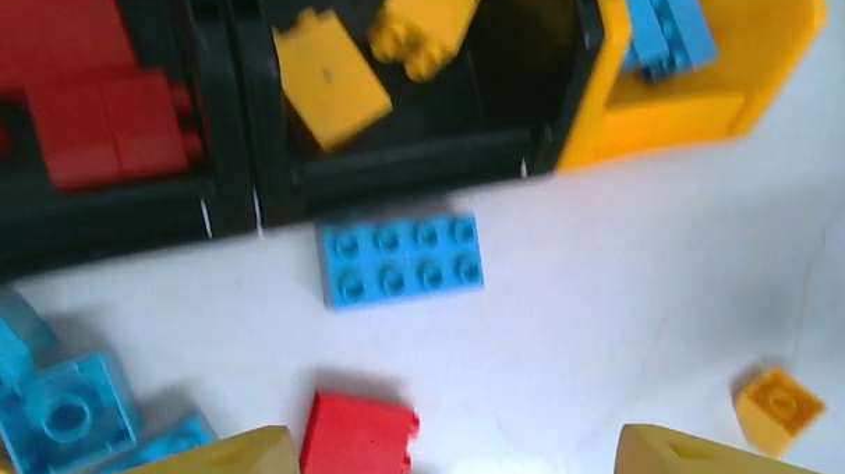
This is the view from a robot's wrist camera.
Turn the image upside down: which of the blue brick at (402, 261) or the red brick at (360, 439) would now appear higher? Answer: the red brick
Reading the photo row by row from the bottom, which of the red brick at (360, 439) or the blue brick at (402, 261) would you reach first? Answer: the red brick
